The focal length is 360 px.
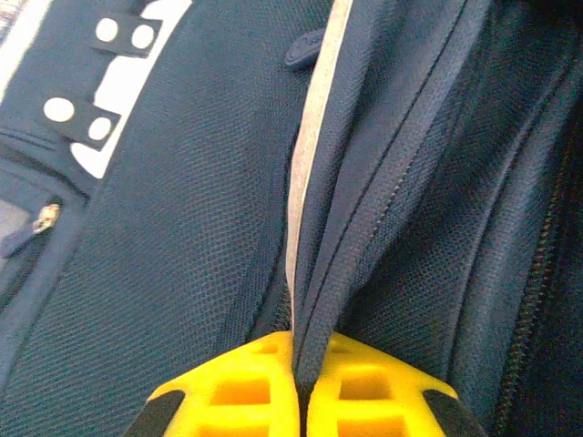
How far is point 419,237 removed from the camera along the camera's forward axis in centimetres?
9.1

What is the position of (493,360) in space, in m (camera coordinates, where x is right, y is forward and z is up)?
(0.046, 0.082, -0.033)

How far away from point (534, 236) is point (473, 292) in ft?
0.07

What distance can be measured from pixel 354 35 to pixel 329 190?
0.04 m

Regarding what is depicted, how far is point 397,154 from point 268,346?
5.0 cm

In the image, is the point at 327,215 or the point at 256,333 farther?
the point at 256,333

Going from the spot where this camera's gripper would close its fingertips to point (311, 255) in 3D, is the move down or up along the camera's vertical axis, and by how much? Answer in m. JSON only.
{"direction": "up", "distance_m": 0.027}

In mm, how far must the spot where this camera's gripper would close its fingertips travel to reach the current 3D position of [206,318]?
41

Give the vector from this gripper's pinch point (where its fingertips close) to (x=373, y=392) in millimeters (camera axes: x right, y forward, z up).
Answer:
(14, -23, 1)

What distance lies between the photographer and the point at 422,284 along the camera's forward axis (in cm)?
9.1

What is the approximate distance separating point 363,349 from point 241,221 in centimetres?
6.2

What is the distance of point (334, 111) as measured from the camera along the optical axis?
0.08m

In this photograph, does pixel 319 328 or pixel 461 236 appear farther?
pixel 461 236

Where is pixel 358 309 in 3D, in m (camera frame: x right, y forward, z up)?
(0.016, 0.093, -0.024)

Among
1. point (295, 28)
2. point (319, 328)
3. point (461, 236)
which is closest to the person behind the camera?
point (319, 328)

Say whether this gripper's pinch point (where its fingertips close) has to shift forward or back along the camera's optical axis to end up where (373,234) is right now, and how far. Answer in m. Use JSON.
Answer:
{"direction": "back", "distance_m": 0.024}

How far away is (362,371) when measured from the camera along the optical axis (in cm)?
7.0

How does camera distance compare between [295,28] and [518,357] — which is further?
[295,28]

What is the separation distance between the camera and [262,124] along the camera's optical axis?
5.32 inches

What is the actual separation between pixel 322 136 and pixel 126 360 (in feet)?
0.34

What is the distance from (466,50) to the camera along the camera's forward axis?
0.236ft

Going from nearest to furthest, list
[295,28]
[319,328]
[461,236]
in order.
[319,328] < [461,236] < [295,28]

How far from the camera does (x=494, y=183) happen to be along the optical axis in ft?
0.29

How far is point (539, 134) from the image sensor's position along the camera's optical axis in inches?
3.58

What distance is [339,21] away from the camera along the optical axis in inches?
3.35

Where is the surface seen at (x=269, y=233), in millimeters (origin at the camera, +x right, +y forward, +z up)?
(-9, 119, -5)

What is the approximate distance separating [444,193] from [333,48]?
0.04m
